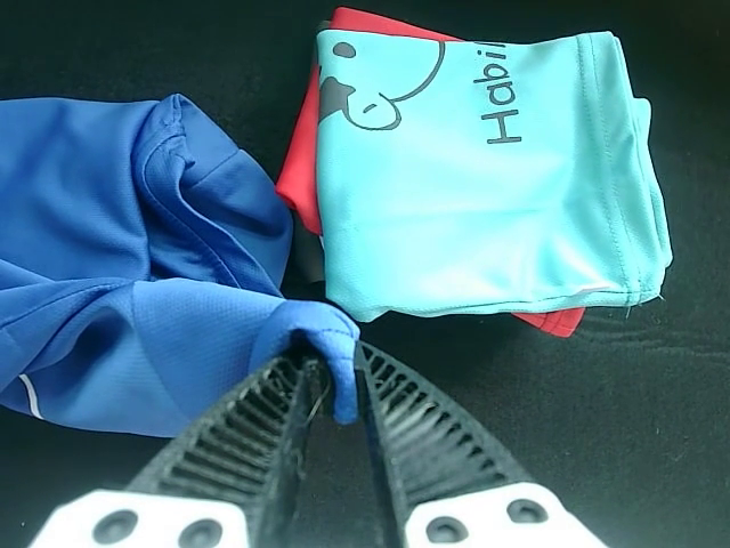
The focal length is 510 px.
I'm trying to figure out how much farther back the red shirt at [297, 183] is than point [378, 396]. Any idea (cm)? approximately 13.5 cm
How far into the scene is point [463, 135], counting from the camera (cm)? approximately 25.5 cm
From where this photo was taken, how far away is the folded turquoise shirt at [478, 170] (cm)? approximately 25.2 cm
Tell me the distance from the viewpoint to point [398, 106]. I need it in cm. approximately 25.0 cm
